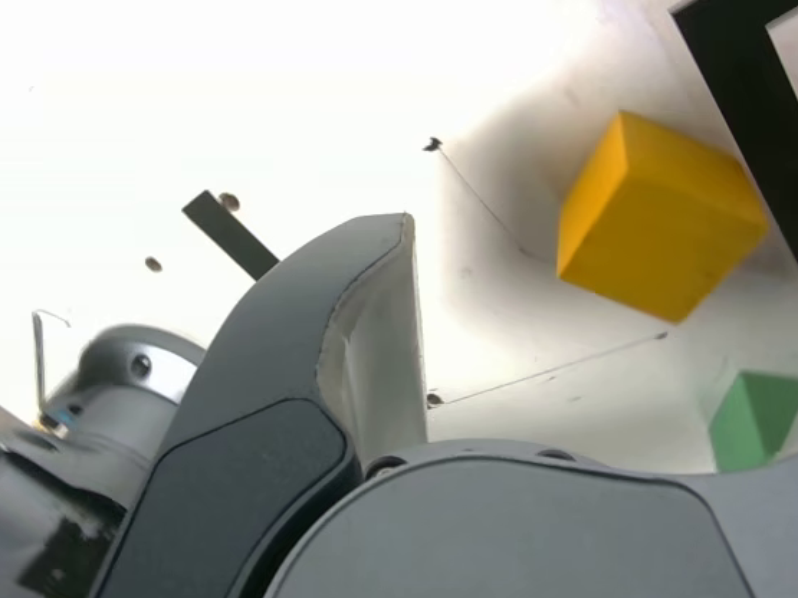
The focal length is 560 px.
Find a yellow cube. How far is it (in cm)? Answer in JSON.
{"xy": [662, 213], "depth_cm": 14.7}
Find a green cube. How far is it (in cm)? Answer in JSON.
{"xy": [751, 424], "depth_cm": 21.0}
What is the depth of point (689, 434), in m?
0.254
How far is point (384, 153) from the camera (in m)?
0.201
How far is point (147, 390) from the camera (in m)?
0.292
